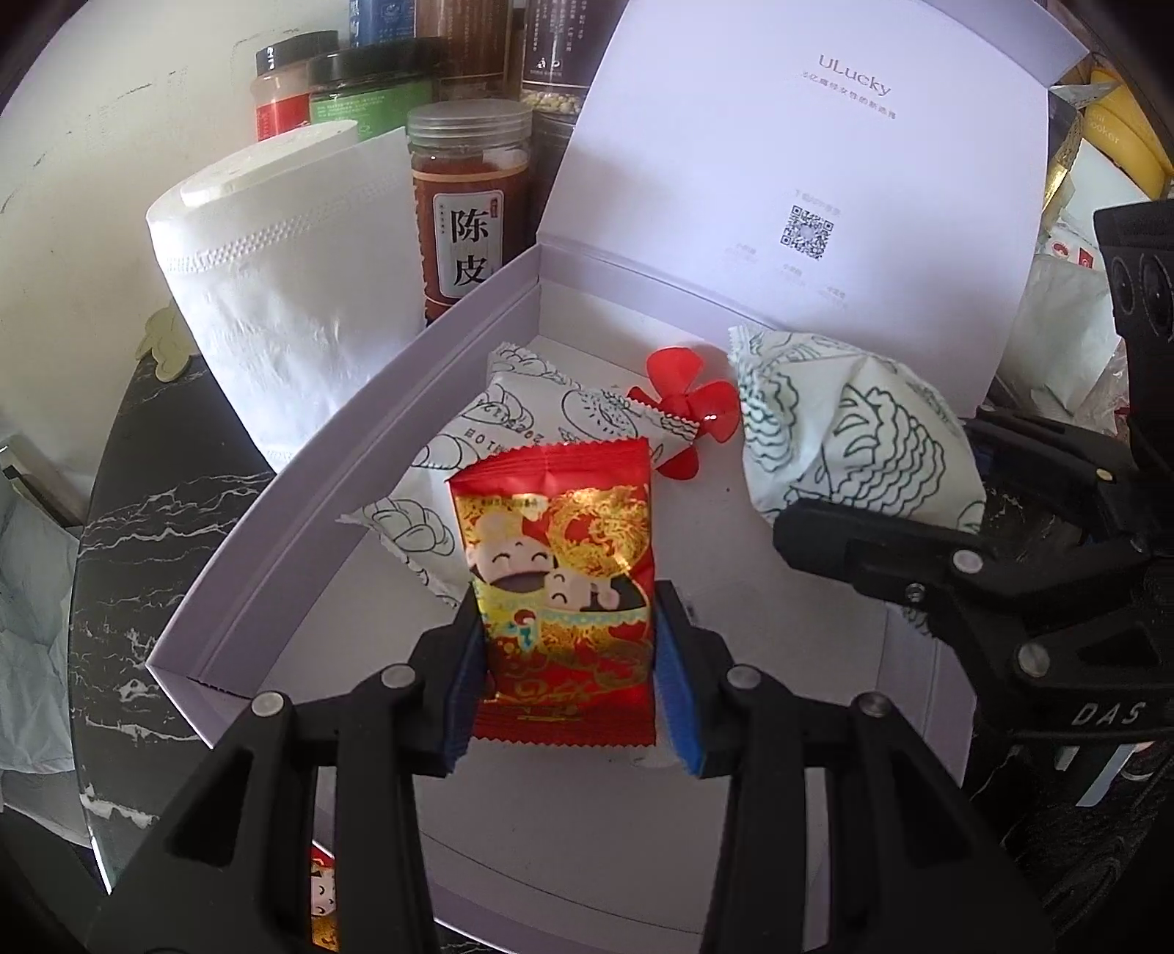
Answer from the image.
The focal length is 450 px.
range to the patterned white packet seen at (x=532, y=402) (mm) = 150
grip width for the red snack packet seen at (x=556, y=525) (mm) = 42
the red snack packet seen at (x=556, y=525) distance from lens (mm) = 112
